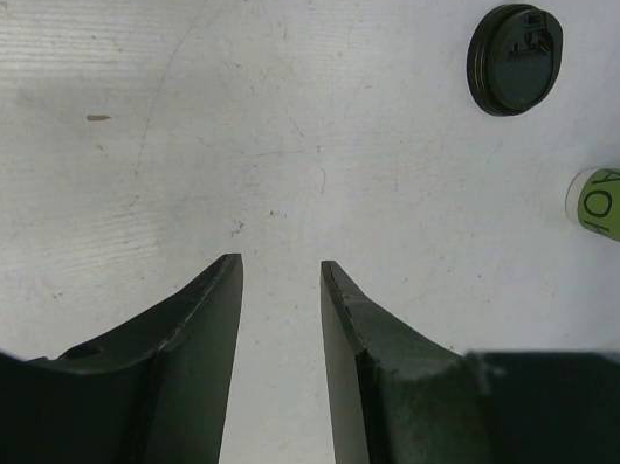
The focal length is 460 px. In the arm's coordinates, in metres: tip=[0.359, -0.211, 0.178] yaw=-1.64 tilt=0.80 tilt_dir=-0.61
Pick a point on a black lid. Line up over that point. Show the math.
Black lid: at (514, 59)
Going straight down, the gripper lands at: (171, 190)
Offset right in the picture: about 0.271 m
Offset up in the picture: about 0.090 m
Picture right, in the arm's axes = (cos(yaw), sin(yaw)) = (cos(-1.64), sin(-1.64)) = (-0.069, -0.998)
Picture up, in the arm's axes = (-sin(yaw), cos(yaw)) = (0.998, -0.069)
Move = offset right * picture right + offset up * picture up = 0.271 * (-0.069, -0.998) + 0.090 * (0.998, -0.069) = (0.071, -0.277) m
Goal = tip + move = (0.359, -0.211) + (0.071, -0.277) = (0.430, -0.488) m
Distance to move = sqrt(0.071^2 + (-0.277)^2) = 0.286 m
Lined up already (within 0.02 m)? 0.286 >= 0.02, so no
